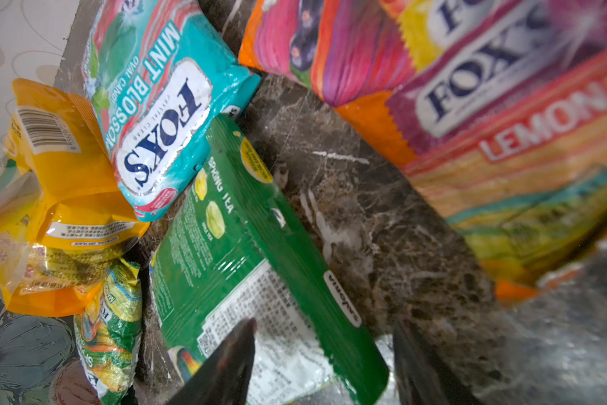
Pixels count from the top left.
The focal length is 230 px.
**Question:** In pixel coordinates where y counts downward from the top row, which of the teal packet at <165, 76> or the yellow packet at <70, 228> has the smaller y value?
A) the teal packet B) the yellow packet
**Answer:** A)

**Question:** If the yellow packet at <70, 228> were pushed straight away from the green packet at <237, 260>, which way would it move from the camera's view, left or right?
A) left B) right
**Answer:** A)

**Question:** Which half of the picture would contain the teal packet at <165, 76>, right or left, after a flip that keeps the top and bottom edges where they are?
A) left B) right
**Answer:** B)

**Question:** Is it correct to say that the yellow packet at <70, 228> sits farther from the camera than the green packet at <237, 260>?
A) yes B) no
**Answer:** A)

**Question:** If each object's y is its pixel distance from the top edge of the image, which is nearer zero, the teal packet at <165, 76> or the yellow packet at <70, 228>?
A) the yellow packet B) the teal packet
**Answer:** B)

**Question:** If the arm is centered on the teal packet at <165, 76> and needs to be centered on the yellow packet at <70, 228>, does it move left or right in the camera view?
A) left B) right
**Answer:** A)

